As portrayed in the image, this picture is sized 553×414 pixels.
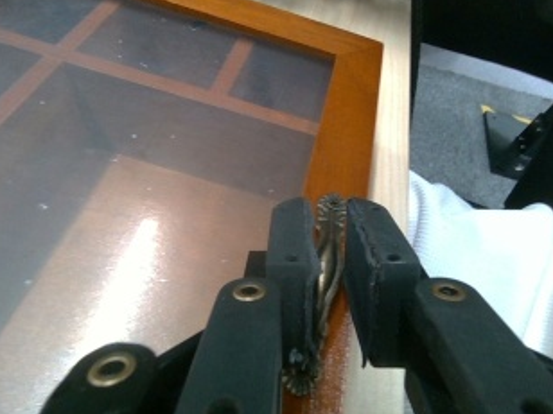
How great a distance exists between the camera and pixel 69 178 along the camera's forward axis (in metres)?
0.169

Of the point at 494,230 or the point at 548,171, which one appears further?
the point at 548,171

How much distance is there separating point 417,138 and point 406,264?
1.374 meters

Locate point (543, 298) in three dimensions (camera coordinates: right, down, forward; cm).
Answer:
(15.9, 5.5, 22.6)

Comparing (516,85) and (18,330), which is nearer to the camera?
(18,330)

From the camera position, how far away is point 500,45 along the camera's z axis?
1.181m

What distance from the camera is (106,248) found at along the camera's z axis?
0.162 meters

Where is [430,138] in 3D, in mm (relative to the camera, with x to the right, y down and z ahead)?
(542, -240, 1350)

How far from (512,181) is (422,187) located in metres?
1.257

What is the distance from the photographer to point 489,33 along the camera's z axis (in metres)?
1.144

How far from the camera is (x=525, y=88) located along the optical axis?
5.315 feet

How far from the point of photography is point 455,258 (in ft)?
0.778

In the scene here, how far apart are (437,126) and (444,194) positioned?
1.240 m

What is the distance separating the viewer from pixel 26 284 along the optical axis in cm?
14.3

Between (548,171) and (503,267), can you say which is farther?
(548,171)

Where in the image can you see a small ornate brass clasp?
(325, 260)

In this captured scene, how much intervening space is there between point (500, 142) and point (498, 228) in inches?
51.90

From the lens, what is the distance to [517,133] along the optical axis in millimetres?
1409
